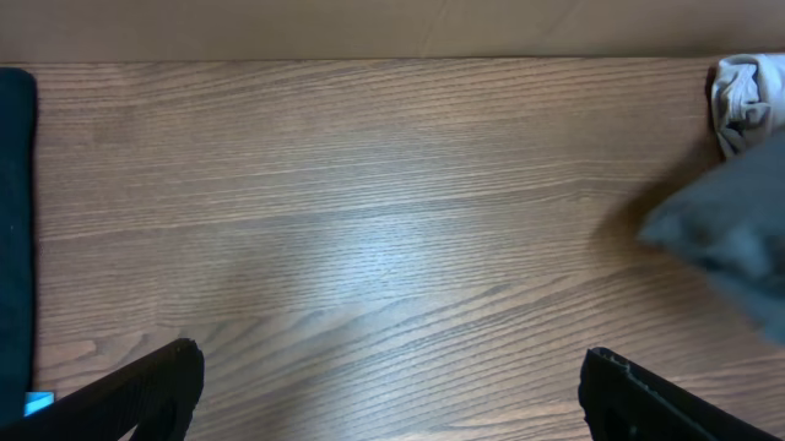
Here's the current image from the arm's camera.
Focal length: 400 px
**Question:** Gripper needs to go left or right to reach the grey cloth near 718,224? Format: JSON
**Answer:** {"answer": "right"}

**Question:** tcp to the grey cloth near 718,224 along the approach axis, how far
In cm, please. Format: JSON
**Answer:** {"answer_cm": 21.1}

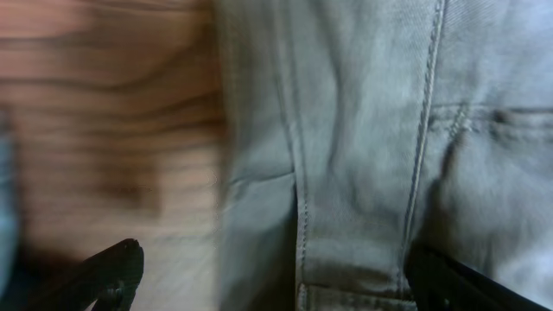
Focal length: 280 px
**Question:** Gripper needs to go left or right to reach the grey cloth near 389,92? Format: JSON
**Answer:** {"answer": "right"}

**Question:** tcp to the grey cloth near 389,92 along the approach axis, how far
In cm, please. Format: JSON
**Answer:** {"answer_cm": 3.4}

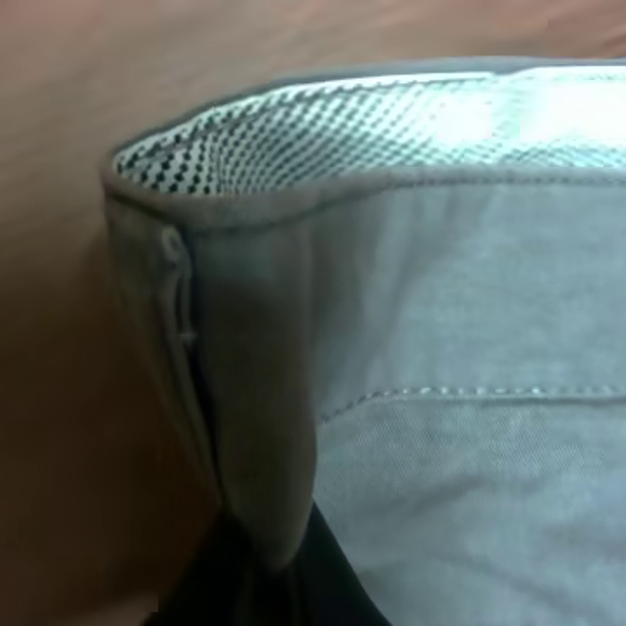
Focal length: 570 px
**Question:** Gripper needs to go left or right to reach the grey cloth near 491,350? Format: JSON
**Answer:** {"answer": "right"}

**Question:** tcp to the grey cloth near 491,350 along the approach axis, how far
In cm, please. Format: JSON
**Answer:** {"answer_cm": 2.1}

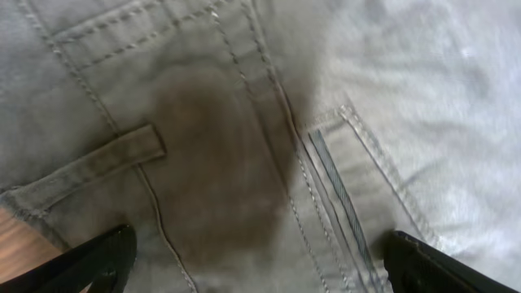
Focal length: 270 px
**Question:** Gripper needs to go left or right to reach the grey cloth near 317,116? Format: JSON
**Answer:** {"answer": "right"}

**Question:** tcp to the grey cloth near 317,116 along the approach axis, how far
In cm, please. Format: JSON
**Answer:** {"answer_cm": 1.9}

